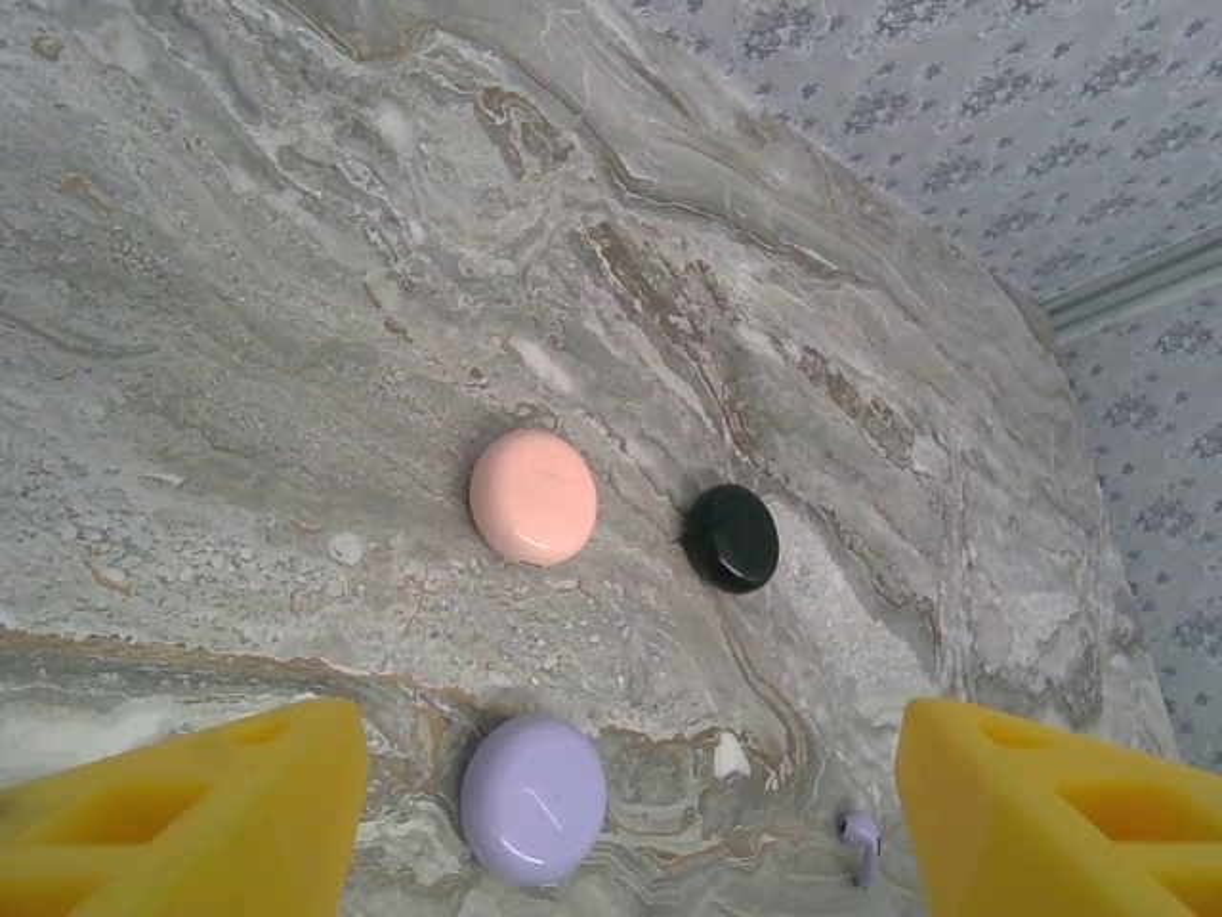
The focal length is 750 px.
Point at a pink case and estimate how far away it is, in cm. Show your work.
Pixel: (535, 497)
Opposite edges: (532, 430), (532, 564)
Size in the image = 564 - 430 = 134 px
Physical size: about 4.8 cm
Distance = focal length * physical size / size in the image = 750 * 4.8 / 134 = 26.9 cm
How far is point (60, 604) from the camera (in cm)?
18.2
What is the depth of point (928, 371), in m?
0.558
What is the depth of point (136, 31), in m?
0.239
